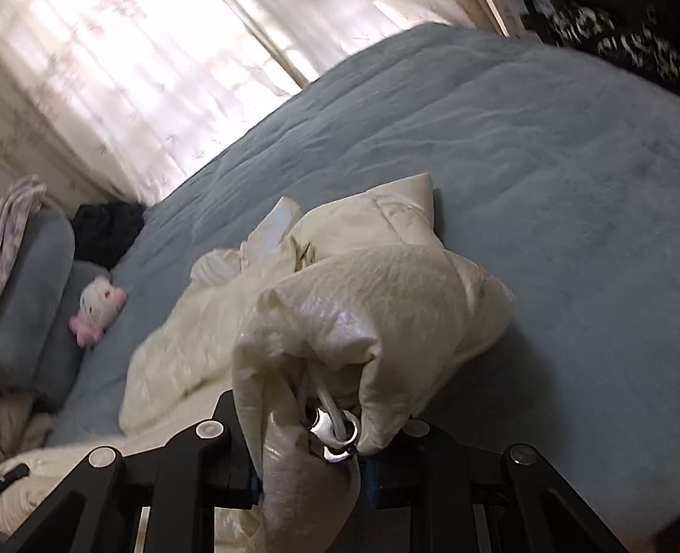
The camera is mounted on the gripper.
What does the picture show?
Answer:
A black two-jawed gripper is over a bed with a blue-grey cover, holding a shiny cream-coloured garment.
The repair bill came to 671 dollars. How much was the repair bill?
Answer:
The repair bill was 671 dollars.
Tell me how far into the scene the spot at (439, 56) sits, measured from the camera. (in centimeters) No need to be exact. Format: JSON
Answer:
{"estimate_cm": 81}
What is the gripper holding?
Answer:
It is holding part of a shiny, cream-coloured padded garment.
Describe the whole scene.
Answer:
A shiny cream garment lies bunched up on a bed with a blue-grey cover, with part of it held between black gripper jaws. A pink and white plush toy sits near blue-grey cushions on the left. Light comes through pale patterned curtains in the background.
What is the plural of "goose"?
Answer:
The plural of "goose" is "geese".
Please tell me whether the spot at (461, 399) or the spot at (175, 68) is farther from the camera. Format: JSON
Answer:
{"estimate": "spot at (175, 68)"}
Check whether the point at (328, 433) lies at a greater depth than the spot at (97, 415). Format: JSON
Answer:
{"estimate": false}
